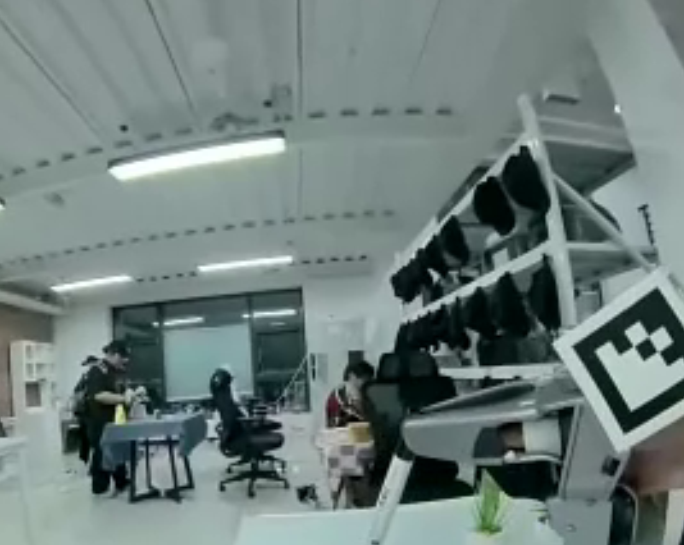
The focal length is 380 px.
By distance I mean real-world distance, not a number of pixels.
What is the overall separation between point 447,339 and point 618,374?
6.648 ft

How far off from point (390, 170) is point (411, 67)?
1315 mm

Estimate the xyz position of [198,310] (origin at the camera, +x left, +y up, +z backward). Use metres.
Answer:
(1.715, -0.419, -4.443)

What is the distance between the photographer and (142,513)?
7.688ft

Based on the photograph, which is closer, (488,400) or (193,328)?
(488,400)

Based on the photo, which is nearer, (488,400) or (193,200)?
(488,400)

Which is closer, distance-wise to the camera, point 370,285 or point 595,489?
point 595,489

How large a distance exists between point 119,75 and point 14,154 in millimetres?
1156

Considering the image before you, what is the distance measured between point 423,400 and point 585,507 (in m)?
1.929

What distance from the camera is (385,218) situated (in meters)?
4.773

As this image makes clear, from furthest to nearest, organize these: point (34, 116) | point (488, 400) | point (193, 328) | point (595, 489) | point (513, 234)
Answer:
point (193, 328), point (34, 116), point (513, 234), point (488, 400), point (595, 489)

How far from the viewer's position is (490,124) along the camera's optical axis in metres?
3.027

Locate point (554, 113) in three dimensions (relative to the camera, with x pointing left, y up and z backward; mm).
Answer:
(-1745, 1346, -3136)

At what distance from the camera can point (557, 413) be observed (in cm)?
19.9

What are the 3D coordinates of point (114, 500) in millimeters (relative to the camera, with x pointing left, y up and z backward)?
(1962, -1933, -2565)

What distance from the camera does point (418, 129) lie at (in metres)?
2.914

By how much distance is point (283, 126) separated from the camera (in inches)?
109.77

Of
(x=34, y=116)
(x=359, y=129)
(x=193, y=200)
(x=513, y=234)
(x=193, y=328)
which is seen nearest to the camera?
(x=513, y=234)

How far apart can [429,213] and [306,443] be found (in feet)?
10.387

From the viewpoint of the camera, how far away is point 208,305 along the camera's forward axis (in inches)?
176.13

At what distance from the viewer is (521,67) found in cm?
250.9

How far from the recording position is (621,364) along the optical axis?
167 millimetres

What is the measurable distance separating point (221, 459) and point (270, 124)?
3.702m
